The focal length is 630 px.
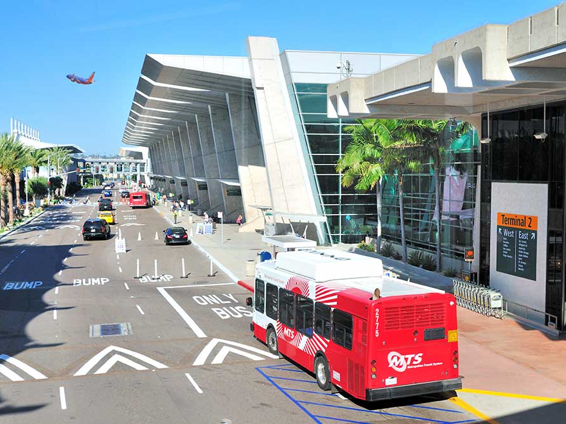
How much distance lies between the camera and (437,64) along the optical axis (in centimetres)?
1737

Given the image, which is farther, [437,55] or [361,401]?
[437,55]

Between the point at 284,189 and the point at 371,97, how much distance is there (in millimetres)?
23386

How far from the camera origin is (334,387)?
13.7 metres

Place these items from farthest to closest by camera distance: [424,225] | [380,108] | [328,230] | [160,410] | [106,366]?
[328,230] > [424,225] > [380,108] > [106,366] > [160,410]

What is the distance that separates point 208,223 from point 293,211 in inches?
529

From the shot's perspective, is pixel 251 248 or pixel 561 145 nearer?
pixel 561 145

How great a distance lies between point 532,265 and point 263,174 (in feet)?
132

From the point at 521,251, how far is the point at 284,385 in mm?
10566

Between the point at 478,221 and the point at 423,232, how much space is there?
493 inches

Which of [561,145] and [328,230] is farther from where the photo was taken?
[328,230]

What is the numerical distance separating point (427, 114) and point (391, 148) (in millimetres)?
9935

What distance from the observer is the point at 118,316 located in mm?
22553

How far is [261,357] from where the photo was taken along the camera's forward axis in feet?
55.7

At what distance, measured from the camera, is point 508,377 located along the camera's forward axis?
15194 millimetres

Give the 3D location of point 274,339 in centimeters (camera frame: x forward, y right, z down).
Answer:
(1712, -24, 347)

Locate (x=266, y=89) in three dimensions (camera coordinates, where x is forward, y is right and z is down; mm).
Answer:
(44647, -1180, -8725)

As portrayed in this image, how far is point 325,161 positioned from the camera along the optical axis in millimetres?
43968

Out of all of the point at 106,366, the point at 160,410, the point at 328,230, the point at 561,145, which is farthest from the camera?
the point at 328,230

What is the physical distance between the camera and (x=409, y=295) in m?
12.8

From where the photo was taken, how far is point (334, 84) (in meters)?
24.2

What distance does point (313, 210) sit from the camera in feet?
146

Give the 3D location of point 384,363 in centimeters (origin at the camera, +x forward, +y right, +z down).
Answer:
(1245, 199, 298)
